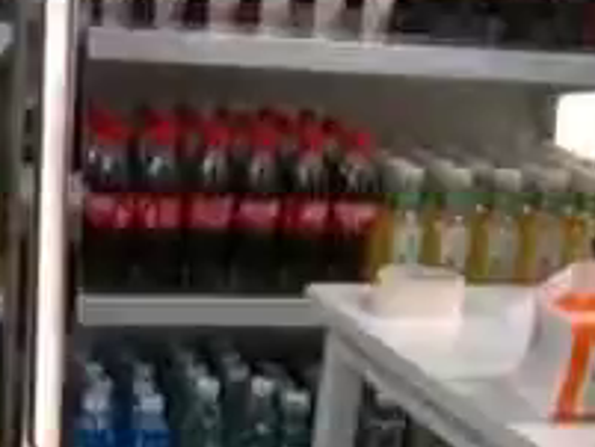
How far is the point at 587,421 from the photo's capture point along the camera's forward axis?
2.823ft

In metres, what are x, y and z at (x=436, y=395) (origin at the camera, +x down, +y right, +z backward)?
(0.161, 0.125, -0.946)

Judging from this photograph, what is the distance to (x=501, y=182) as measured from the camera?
154.3cm

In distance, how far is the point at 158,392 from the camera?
1.439m

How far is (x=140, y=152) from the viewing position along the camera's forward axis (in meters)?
1.368

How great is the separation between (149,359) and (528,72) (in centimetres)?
69.7

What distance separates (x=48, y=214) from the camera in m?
1.174

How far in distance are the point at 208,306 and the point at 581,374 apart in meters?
0.634

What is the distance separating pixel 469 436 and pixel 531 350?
10.0 centimetres

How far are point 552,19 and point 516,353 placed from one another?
2.232ft

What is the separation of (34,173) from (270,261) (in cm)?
41.1

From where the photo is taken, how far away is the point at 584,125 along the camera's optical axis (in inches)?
76.98

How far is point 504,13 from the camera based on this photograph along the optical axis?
5.088ft

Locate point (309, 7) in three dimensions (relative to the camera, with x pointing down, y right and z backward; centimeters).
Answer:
(-29.8, 0.8, -144.0)

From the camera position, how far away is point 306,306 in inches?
55.70

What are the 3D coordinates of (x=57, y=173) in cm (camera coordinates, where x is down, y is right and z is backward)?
(-6.1, -28.7, -115.8)

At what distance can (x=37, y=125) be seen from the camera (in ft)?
3.808
